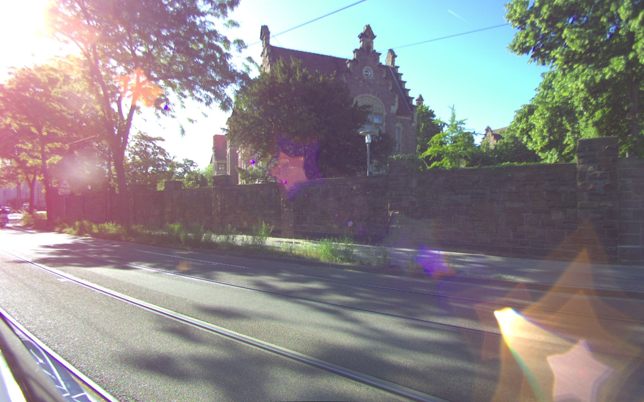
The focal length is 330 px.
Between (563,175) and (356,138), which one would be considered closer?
(563,175)

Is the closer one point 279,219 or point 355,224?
point 355,224

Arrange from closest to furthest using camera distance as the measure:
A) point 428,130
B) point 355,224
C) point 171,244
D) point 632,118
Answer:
point 355,224
point 171,244
point 632,118
point 428,130

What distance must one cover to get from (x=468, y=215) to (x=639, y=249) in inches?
136

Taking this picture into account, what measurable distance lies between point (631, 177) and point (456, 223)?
3.79 meters

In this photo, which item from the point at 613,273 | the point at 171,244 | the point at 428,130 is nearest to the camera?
the point at 613,273

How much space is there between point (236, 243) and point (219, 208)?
18.9 ft

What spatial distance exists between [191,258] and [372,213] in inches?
231

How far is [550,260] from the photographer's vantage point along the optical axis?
794 cm

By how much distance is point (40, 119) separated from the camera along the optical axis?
68.6ft

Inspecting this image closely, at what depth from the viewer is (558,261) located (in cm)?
774

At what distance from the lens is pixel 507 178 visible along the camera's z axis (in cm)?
869

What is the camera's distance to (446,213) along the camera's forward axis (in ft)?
31.6

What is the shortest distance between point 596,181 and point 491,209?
2259 millimetres

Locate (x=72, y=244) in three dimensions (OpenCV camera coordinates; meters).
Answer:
(-10.33, 1.83, 14.12)

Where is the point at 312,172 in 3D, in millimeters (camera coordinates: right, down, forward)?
(-296, -1628, 20063)

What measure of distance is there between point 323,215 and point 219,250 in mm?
3923

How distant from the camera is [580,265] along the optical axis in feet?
23.9

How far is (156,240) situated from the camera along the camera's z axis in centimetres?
1341

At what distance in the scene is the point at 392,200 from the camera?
10553mm

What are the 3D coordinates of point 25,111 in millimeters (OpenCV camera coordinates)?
(-18561, -5474, 21338)

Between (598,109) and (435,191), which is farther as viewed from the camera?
(598,109)

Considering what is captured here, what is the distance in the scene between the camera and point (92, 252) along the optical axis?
11.4m
